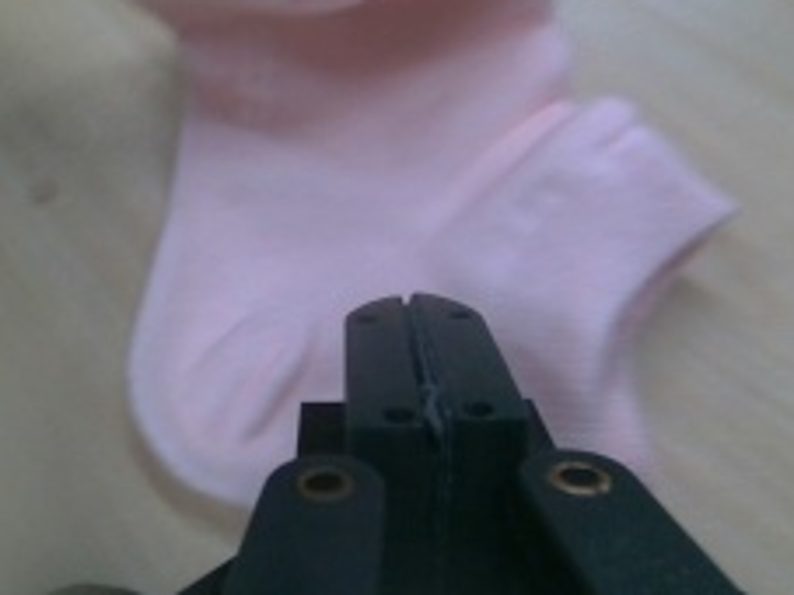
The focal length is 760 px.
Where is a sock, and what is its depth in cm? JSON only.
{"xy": [397, 162], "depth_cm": 13.2}
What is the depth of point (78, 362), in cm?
13.0
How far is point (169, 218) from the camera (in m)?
0.14
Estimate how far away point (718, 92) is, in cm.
16.3
